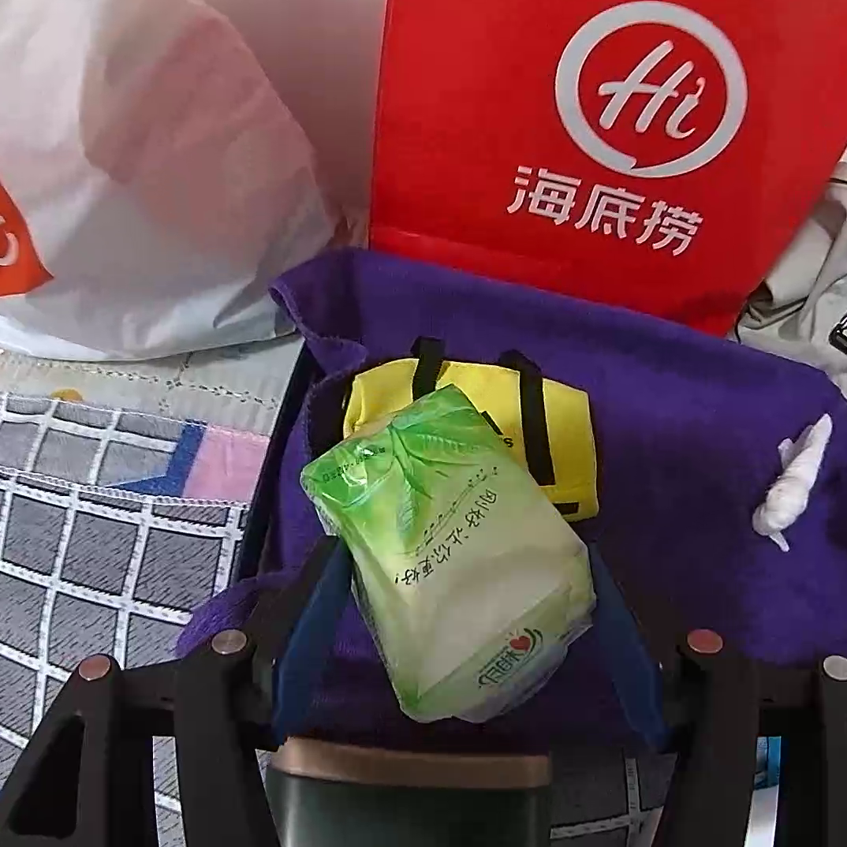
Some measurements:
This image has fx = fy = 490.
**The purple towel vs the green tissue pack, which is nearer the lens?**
The green tissue pack.

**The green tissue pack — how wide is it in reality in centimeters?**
Approx. 5.3cm.

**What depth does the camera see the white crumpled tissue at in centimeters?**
Approx. 20.9cm.

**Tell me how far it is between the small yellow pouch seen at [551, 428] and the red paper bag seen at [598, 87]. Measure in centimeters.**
Approx. 14.9cm.

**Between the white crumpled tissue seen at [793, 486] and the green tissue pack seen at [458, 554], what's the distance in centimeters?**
Approx. 20.0cm.

